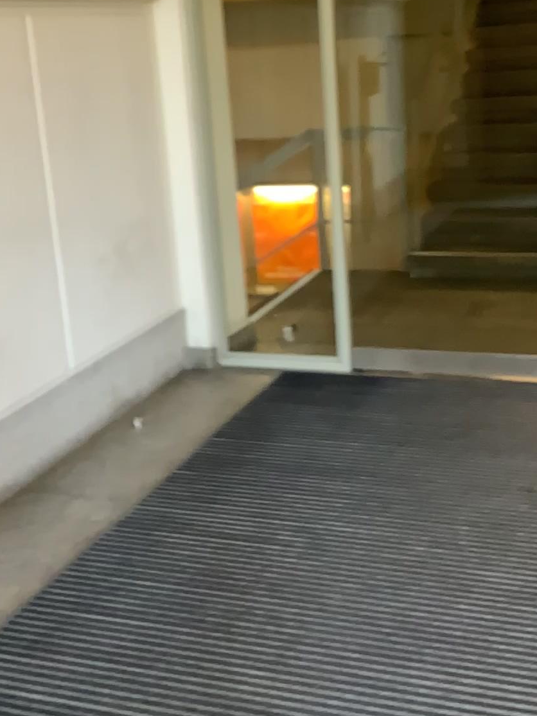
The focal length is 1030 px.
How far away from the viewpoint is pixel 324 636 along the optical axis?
2.73 metres

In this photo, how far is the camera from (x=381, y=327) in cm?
492

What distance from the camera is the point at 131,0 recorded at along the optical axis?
171 inches

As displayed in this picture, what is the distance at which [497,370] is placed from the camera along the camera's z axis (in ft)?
14.8

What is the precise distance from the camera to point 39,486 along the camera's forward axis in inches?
147

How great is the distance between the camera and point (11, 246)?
144 inches

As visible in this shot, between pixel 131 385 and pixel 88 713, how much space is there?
216 cm

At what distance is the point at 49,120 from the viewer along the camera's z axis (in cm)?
384

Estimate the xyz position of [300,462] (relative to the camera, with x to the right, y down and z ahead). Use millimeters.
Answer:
(116, 380, 3802)

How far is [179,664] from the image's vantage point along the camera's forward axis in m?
2.65

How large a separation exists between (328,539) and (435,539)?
324 mm

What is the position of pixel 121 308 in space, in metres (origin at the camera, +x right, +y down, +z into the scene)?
(-0.63, -0.21, 4.47)

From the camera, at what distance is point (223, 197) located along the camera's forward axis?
4.90 meters

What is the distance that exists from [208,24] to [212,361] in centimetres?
157

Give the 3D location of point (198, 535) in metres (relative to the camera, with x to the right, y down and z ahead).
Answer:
(-0.22, 0.55, 3.31)
